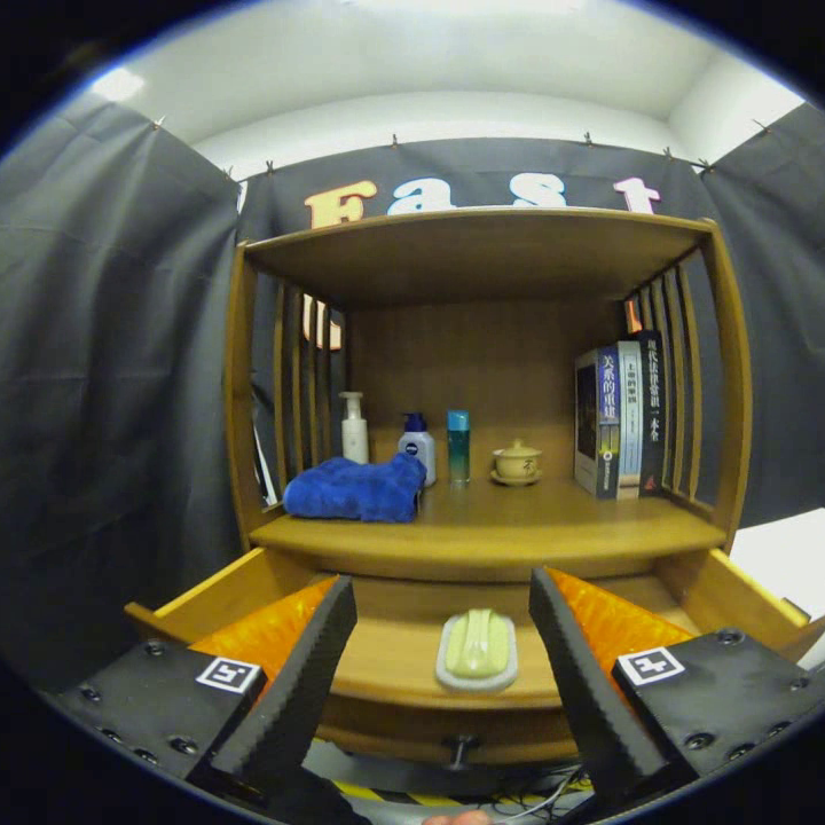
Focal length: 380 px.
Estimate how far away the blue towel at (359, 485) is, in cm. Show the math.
Actual size: about 17.2 cm
Endpoints: (289, 483), (420, 488)
Size in the image = sqrt((420 - 289)^2 + (488 - 483)^2) = 131 px
Depth = focal length * actual size / size in the image = 380 * 17.2 / 131 = 49.9 cm
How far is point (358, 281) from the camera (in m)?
0.552
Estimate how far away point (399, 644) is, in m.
0.336
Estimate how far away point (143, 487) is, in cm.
75.8
